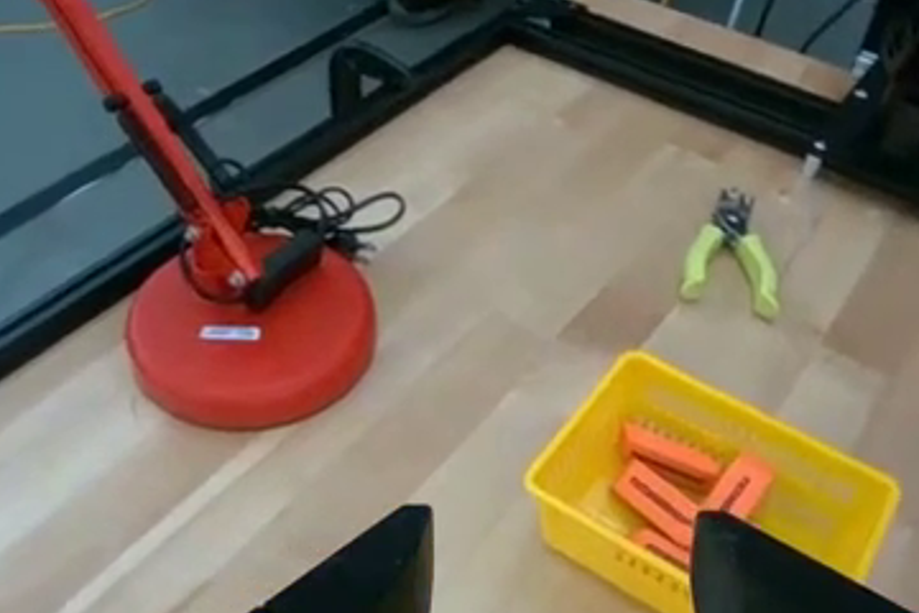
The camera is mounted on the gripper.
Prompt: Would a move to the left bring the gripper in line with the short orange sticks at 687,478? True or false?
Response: false

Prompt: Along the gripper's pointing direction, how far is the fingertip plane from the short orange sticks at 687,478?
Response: approximately 31.8 centimeters

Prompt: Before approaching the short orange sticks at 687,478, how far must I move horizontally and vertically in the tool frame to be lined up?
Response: right: 10.2 centimeters and down: 14.1 centimeters

